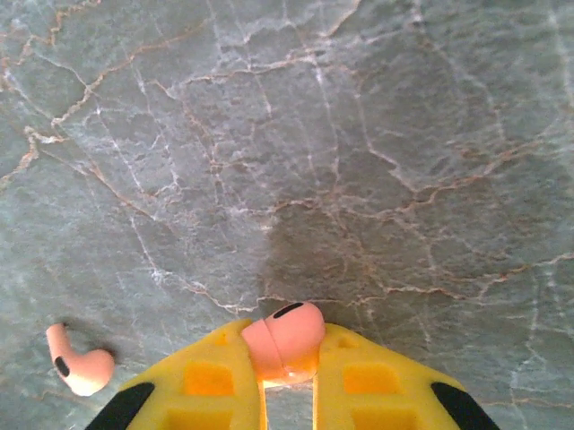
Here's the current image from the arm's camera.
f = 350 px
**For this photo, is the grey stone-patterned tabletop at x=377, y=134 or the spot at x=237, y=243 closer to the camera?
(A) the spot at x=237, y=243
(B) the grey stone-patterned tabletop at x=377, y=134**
B

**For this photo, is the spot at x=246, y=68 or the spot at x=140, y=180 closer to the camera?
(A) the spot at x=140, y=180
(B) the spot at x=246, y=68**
B

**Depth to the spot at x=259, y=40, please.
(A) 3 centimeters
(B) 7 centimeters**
B

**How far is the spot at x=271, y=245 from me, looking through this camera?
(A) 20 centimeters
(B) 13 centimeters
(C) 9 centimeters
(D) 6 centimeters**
C

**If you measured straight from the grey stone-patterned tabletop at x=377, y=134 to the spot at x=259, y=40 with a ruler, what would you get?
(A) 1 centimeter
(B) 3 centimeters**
B

